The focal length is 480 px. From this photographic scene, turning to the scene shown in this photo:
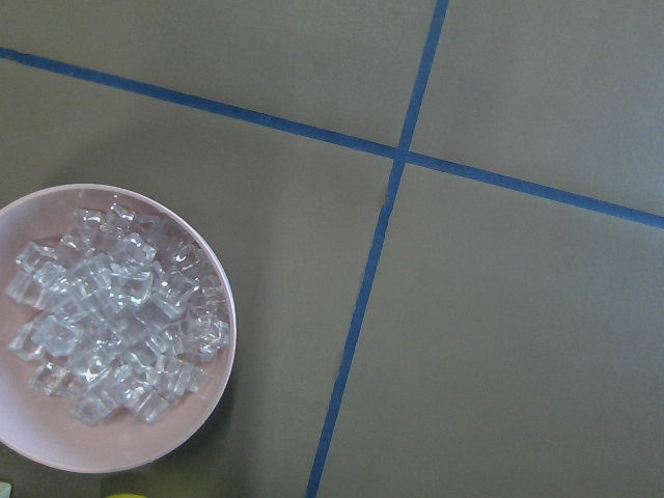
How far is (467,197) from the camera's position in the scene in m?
0.416

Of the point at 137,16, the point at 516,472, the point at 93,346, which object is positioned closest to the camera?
the point at 93,346

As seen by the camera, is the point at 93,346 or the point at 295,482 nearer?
the point at 93,346

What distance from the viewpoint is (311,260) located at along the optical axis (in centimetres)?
42.0

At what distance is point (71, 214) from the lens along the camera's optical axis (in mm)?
363

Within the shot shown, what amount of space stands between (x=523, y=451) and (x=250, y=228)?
1.037 ft

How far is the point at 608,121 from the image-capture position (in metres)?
0.411

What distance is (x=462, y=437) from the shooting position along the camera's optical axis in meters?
0.432

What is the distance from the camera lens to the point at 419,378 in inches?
16.84

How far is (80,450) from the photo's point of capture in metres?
0.354

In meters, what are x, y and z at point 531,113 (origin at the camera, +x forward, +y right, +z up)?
(0.411, 0.170, 0.115)

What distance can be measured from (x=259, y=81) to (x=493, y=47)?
0.657 feet

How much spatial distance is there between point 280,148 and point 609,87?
28.6cm

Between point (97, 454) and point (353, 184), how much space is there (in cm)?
29.0

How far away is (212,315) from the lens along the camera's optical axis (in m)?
0.369

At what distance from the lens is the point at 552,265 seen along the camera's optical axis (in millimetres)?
421

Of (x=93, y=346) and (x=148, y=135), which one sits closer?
(x=93, y=346)

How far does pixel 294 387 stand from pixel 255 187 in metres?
0.180

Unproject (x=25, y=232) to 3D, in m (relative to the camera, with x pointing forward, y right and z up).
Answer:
(0.353, -0.227, 0.011)

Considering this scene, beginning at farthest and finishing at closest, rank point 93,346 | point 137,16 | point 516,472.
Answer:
point 516,472
point 137,16
point 93,346

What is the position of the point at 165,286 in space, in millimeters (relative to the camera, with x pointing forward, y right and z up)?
(365, -128, -30)

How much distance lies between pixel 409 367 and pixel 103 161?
1.057 ft

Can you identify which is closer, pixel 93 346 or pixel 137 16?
pixel 93 346
